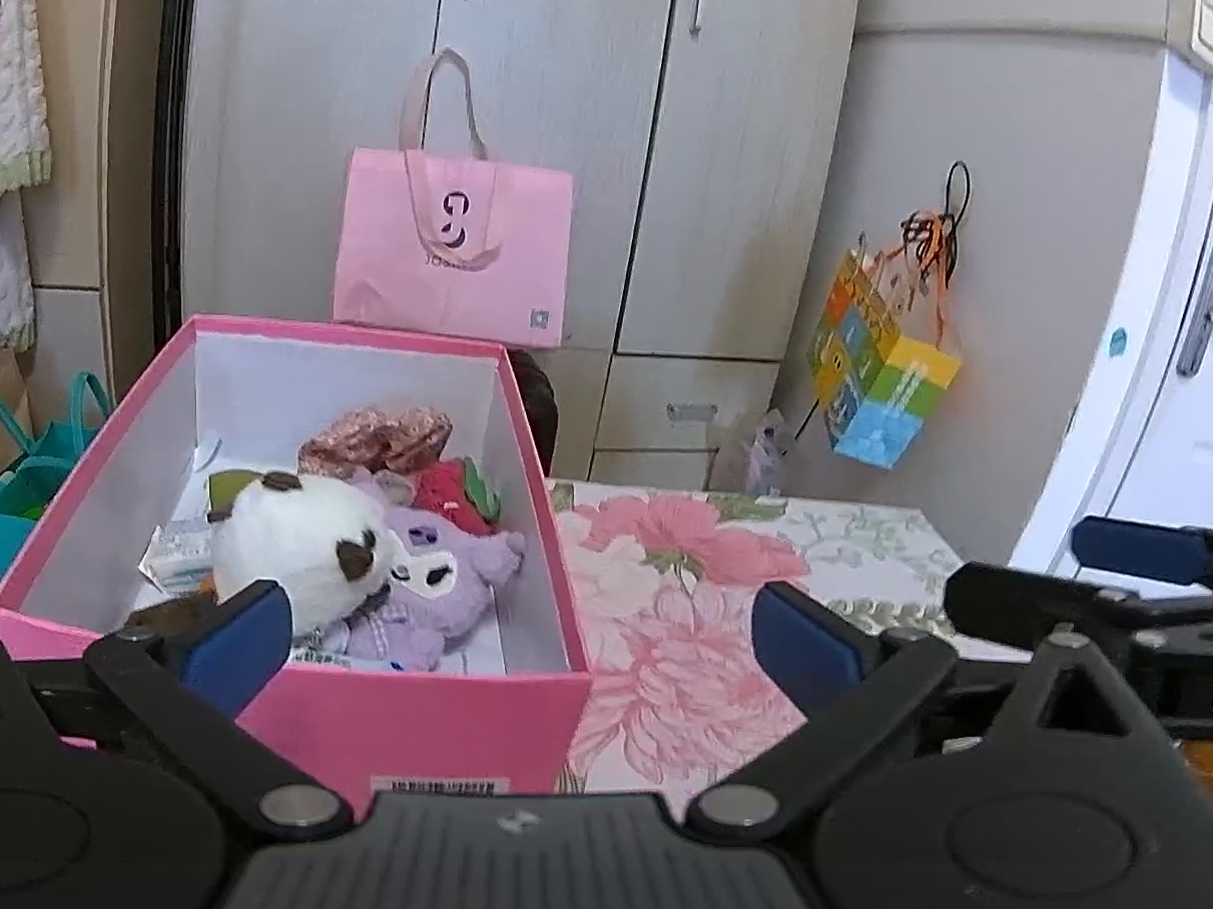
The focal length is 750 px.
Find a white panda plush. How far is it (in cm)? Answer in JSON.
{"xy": [313, 536], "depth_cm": 28.4}
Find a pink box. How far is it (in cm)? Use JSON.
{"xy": [245, 381], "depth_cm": 45.5}
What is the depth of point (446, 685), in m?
0.213
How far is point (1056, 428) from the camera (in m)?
0.686
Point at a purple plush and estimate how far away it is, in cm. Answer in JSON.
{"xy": [446, 572], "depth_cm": 34.2}
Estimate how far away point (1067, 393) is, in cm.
67.1
